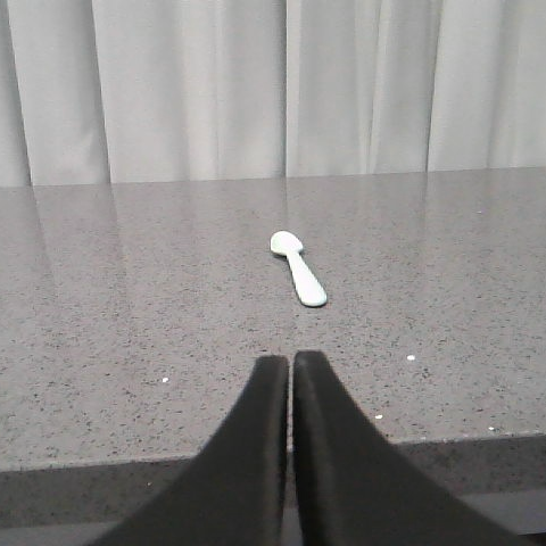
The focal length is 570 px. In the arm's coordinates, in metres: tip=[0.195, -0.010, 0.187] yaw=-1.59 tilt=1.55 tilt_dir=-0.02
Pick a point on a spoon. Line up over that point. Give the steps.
Spoon: pixel (284, 243)
Spot straight below the gripper: below the image
Gap right in the image: about 0.008 m
Gap up in the image: about 0.426 m
Image right, in the arm's axes = (cos(yaw), sin(yaw)) = (cos(-1.59), sin(-1.59)) = (-0.019, -1.000)
Image up, in the arm's axes = (-sin(yaw), cos(yaw)) = (1.000, -0.019)
Move = gap right * image right + gap up * image up = 0.008 * (-0.019, -1.000) + 0.426 * (1.000, -0.019) = (0.426, -0.016) m
Goal = tip + move = (0.195, -0.010) + (0.426, -0.016) = (0.621, -0.026) m
Length of the move = sqrt(0.426^2 + (-0.016)^2) = 0.426 m
Lined up before the move (within 0.02 m)? 0.426 >= 0.02, so no
